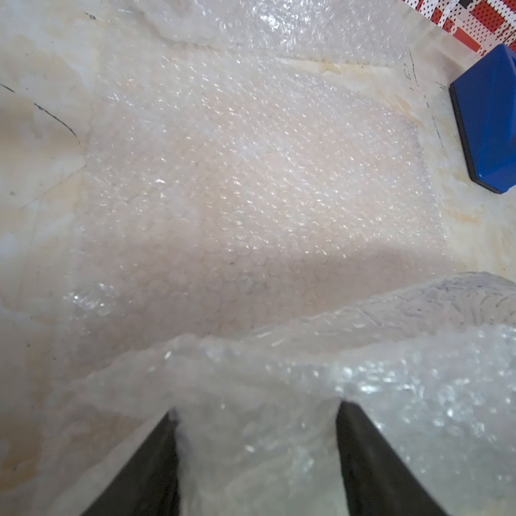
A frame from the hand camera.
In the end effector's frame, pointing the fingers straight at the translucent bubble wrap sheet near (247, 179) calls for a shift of 1 centimetre left and 4 centimetres up.
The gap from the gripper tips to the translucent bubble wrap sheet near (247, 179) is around 14 centimetres.
